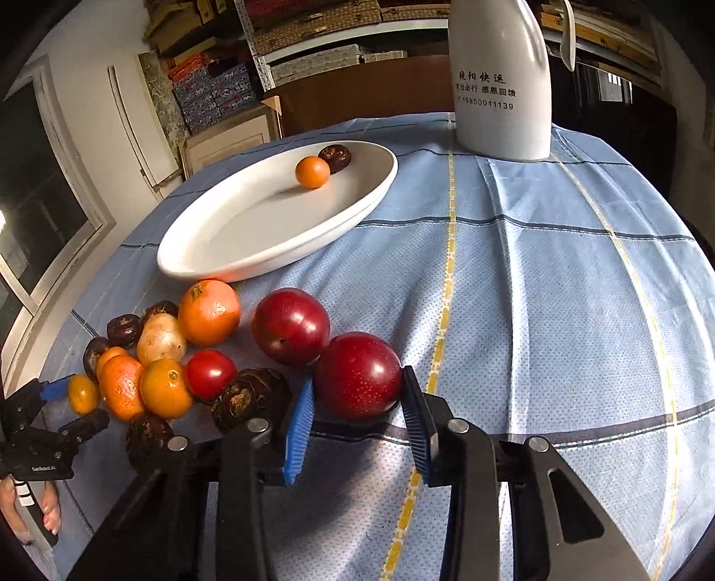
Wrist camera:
Q: How long would a straight line from the spot at pixel column 155, row 363 to the spot at pixel column 292, row 423 be in mm?
A: 113 millimetres
Q: What's the camera's distance to the spot at pixel column 292, row 423 in mm?
A: 77 millimetres
Q: the depth at the spot at pixel column 328, row 99 in mm?
A: 903 millimetres
